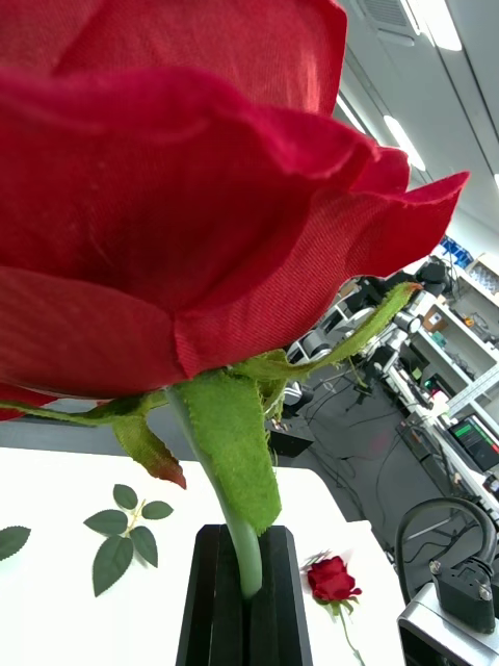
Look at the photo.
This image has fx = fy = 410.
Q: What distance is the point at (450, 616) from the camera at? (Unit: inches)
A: About 6.2 inches
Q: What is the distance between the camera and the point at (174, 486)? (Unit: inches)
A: About 26.6 inches
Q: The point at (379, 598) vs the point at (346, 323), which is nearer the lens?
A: The point at (379, 598)
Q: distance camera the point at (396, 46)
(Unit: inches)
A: About 154.5 inches
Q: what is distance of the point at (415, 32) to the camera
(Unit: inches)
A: About 134.7 inches
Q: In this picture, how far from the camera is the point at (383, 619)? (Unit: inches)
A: About 28.1 inches
